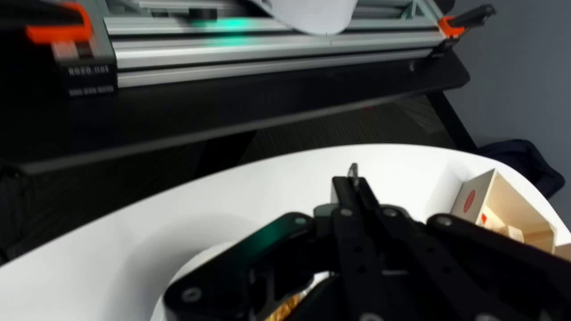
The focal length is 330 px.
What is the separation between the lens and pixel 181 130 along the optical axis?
0.285m

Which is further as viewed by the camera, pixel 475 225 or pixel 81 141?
pixel 81 141

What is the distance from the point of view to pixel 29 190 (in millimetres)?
970

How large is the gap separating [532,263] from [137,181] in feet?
3.825

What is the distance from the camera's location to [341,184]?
15.8cm

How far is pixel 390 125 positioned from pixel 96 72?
5.347 feet

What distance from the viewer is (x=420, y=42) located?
1.456 feet

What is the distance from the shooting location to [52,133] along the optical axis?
0.793 feet

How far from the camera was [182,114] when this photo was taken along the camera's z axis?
29.1 centimetres

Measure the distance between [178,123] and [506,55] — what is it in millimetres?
1769

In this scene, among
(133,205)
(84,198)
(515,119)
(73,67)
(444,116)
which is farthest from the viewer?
(444,116)

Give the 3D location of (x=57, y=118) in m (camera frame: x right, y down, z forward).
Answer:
(-0.174, -0.033, 0.248)

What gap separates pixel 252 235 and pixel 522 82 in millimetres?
1835

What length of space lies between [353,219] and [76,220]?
3.606 feet

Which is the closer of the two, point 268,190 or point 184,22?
point 184,22

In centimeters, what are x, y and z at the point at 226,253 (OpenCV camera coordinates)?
(-1.9, 2.8, 10.2)

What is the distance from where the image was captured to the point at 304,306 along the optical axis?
85 mm

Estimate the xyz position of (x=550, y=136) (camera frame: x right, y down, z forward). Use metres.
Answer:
(1.174, -0.115, 1.466)

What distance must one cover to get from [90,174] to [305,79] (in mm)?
961

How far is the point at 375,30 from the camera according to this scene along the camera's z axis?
0.405 meters

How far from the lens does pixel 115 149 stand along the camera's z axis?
0.841 feet

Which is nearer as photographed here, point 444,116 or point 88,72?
point 88,72

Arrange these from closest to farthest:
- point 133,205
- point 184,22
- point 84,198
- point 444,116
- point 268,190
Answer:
point 184,22, point 133,205, point 268,190, point 84,198, point 444,116
